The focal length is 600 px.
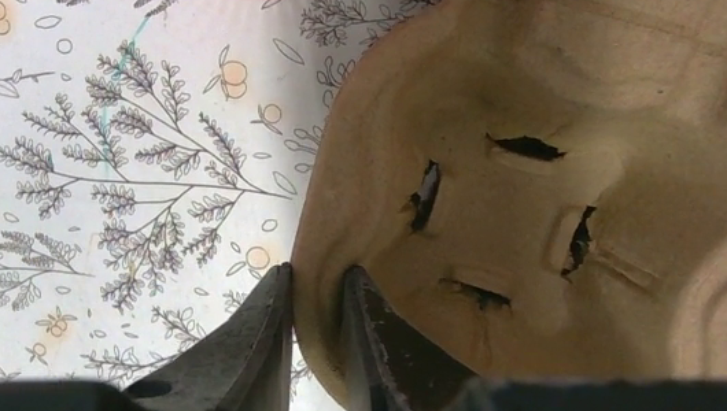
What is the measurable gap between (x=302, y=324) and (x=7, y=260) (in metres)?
0.169

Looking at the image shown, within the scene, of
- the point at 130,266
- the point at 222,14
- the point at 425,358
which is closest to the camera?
the point at 425,358

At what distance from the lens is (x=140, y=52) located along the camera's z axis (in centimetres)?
21.7

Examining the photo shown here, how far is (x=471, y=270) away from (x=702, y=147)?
0.060 m

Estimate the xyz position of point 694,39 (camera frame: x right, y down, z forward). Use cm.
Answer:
(6.6, -3.3, 12.2)

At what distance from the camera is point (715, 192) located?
0.131 m

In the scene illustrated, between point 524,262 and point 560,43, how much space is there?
0.057 meters

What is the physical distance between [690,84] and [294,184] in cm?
13.2

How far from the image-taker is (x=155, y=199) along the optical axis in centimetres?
22.6

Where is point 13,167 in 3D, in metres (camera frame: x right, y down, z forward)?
(-0.143, -0.015, 0.231)

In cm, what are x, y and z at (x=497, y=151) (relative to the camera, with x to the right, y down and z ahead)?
(3.3, -1.4, 15.1)

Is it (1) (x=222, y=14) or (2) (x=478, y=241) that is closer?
(2) (x=478, y=241)

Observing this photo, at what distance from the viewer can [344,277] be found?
14.1cm

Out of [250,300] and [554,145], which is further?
[554,145]

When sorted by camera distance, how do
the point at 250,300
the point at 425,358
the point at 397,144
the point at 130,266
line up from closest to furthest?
the point at 425,358, the point at 250,300, the point at 397,144, the point at 130,266

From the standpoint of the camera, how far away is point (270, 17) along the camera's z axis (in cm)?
21.0

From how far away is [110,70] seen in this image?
0.219 meters

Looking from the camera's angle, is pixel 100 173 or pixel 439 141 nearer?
pixel 439 141

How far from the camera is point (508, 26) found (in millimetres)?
129

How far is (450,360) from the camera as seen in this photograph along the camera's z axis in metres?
0.088

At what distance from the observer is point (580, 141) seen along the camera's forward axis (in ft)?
0.467

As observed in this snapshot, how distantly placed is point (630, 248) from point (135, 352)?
19.0 cm
